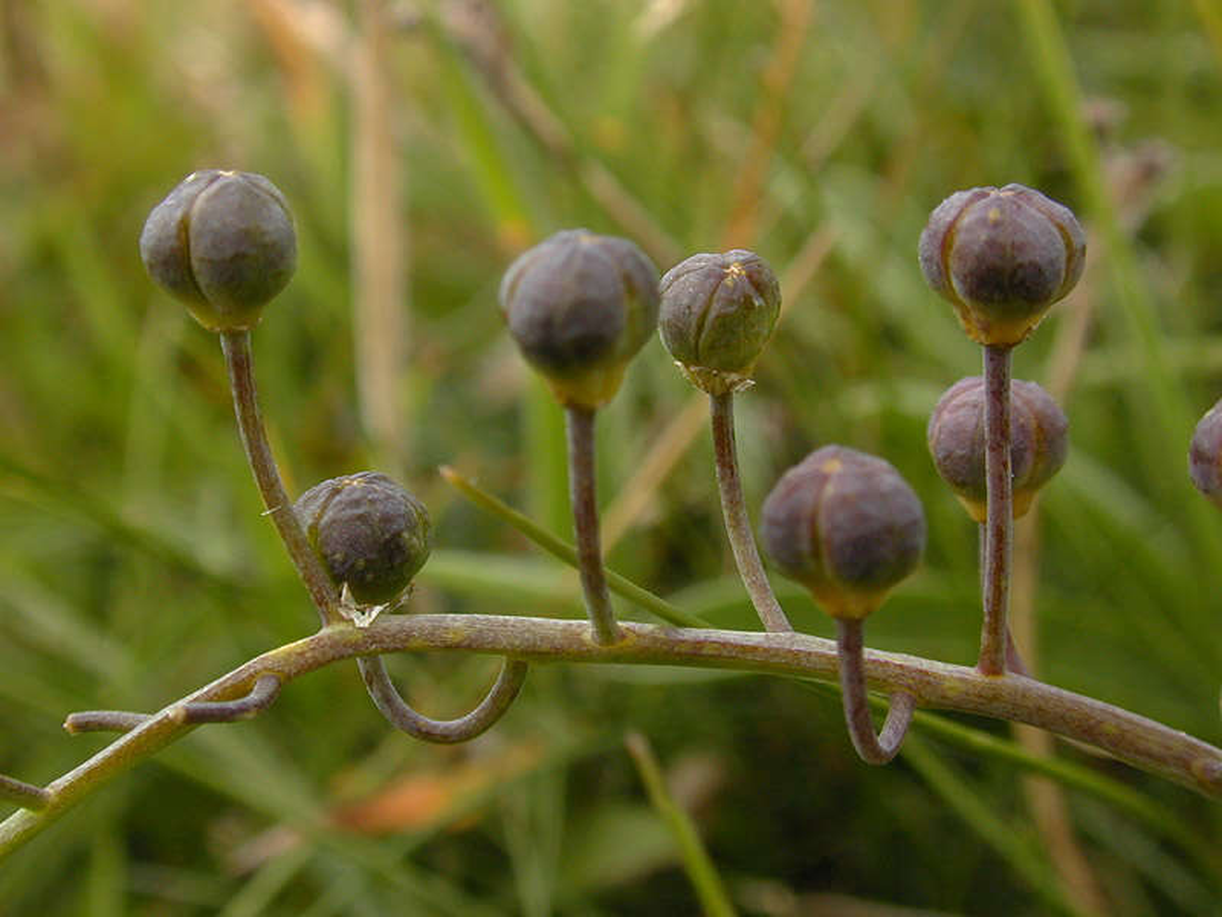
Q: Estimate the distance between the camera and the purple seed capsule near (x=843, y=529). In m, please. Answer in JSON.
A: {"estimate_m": 0.082}
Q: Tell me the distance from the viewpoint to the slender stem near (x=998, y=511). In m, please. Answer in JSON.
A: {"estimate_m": 0.090}
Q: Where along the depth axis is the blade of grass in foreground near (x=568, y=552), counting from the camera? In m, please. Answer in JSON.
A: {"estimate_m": 0.092}
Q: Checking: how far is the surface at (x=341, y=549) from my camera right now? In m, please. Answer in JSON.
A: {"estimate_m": 0.091}
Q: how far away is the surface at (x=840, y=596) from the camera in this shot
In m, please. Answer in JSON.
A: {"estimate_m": 0.083}
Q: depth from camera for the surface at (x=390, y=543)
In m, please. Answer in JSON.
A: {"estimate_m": 0.092}
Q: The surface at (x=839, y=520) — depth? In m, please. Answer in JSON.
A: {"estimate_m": 0.082}
